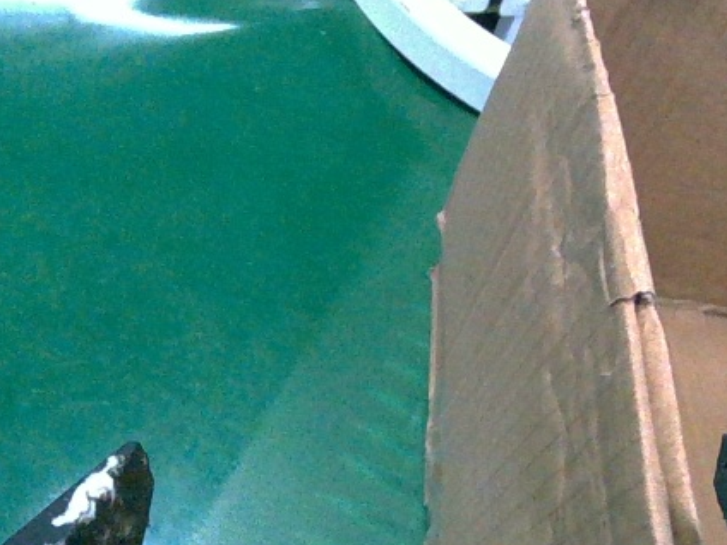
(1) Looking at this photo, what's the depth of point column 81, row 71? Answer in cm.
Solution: 45.8 cm.
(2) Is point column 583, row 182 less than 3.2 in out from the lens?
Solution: No.
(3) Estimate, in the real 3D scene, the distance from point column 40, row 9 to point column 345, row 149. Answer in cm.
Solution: 23.6 cm.
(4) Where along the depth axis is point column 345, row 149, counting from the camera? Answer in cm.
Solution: 45.6 cm.
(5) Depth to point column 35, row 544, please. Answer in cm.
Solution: 7.4 cm.
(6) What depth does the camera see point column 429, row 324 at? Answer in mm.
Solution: 380 mm.
